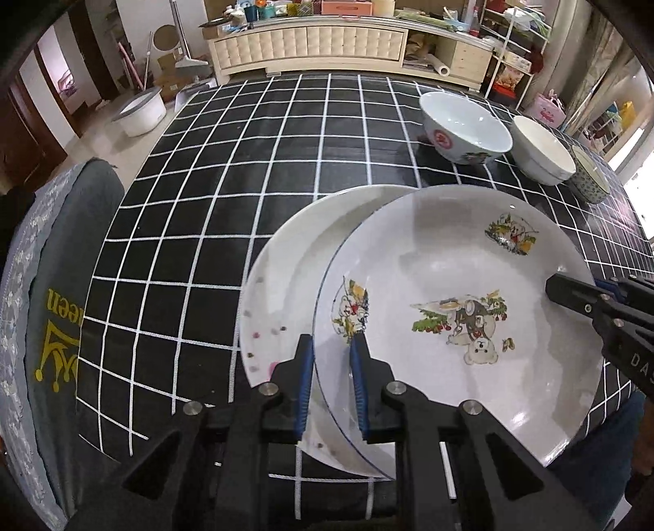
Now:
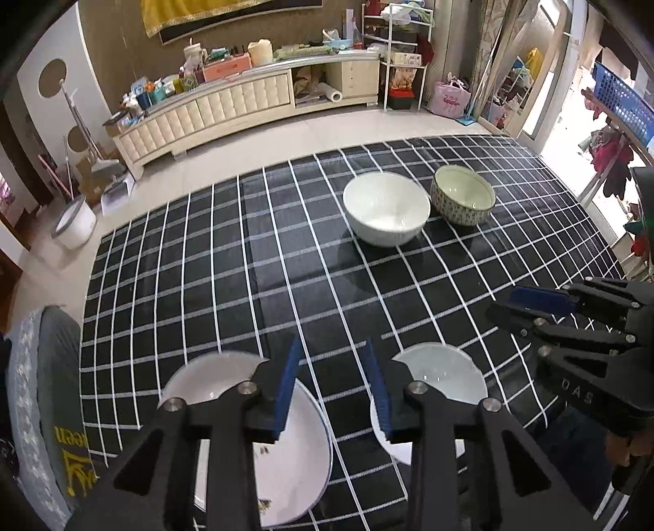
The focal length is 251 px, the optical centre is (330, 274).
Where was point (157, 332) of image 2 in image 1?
[273, 169]
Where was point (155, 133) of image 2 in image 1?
[254, 46]
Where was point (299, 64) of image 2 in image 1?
[417, 28]
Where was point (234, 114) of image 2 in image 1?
[341, 52]
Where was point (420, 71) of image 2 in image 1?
[526, 77]
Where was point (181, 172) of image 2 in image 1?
hidden
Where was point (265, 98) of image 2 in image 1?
[376, 47]
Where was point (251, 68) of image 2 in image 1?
[371, 16]
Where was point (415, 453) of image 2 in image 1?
on the gripper
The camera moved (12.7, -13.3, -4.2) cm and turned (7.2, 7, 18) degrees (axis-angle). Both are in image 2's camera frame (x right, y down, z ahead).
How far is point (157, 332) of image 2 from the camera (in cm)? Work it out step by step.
In image 1: (273, 169)
Lens distortion: too large to triangulate
Depth by eye ≈ 28.2 cm
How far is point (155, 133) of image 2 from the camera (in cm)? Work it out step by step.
In image 1: (254, 46)
Lens distortion: too large to triangulate
Depth by eye ≈ 105.3 cm
